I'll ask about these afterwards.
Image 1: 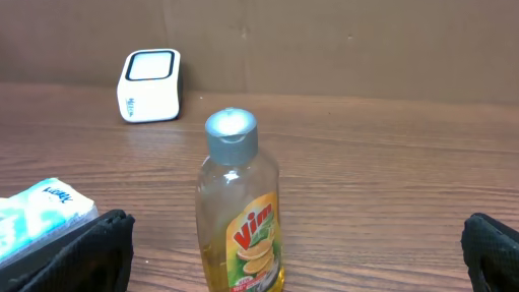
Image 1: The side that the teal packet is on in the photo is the left.
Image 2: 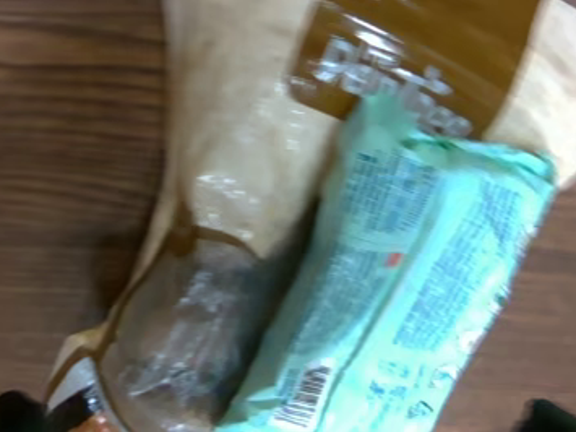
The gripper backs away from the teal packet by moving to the left.
